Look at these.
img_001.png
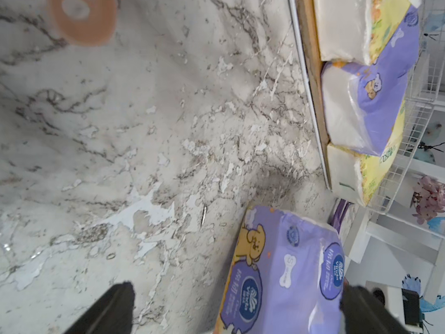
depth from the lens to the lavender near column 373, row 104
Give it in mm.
248
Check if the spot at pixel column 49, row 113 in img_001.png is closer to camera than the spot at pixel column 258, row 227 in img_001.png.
yes
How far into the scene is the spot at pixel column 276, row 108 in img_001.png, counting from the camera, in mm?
240
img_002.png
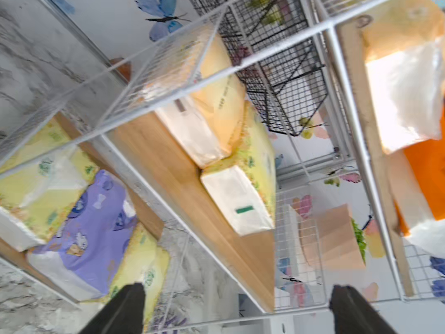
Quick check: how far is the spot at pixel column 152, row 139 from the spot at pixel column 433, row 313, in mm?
699
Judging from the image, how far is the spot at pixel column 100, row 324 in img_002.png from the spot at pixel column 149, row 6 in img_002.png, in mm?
546
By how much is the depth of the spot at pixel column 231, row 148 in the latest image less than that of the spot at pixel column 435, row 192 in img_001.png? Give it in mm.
295
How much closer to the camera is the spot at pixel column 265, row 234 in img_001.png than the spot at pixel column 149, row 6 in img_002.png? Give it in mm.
285
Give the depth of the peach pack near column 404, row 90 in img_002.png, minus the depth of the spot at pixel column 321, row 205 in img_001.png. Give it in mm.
-239
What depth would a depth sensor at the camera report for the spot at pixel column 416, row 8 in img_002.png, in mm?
150
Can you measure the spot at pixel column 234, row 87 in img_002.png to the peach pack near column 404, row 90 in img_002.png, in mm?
187
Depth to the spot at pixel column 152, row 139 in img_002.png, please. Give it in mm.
243
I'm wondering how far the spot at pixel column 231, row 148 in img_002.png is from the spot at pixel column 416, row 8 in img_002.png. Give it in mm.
181
